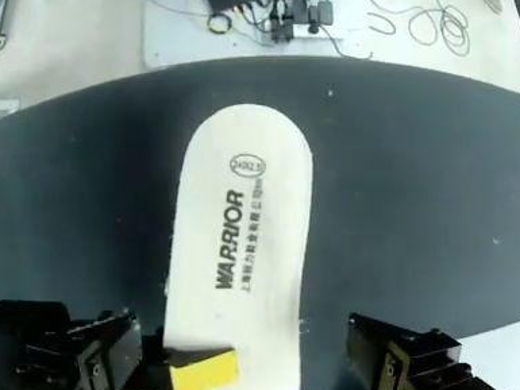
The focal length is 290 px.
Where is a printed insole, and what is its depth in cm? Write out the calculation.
Location: (241, 254)
Edge pixels: (167, 283), (300, 291)
Size in pixels = sqrt((300 - 167)^2 + (291 - 283)^2) = 133 px
Actual size ≈ 6.9 cm
Depth = focal length * actual size / size in pixels = 290 * 6.9 / 133 = 15.0 cm
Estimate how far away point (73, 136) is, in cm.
29.0
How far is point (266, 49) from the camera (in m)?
0.801
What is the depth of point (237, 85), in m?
0.262
